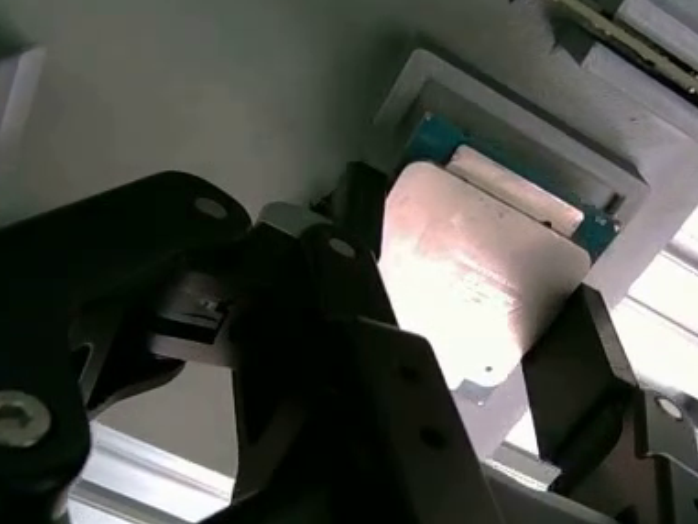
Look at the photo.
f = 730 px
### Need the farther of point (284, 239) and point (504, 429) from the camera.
point (504, 429)

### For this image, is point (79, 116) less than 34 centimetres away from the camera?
yes

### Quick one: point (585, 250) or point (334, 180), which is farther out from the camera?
point (334, 180)

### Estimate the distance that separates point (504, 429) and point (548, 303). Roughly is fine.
6 centimetres

